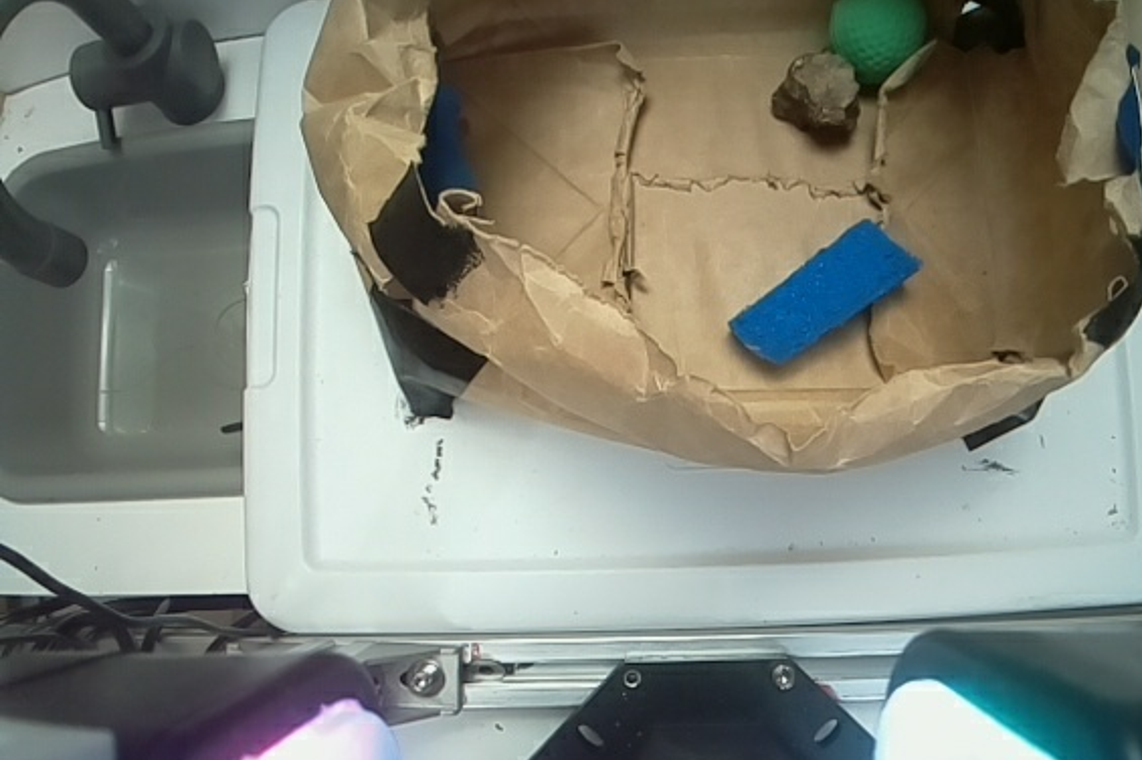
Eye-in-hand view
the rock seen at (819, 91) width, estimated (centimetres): 3
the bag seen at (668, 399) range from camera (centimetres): 16
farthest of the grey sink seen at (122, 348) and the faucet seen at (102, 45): grey sink
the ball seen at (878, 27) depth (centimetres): 26
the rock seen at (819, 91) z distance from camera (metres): 0.27
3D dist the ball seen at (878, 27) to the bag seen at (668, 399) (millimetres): 214
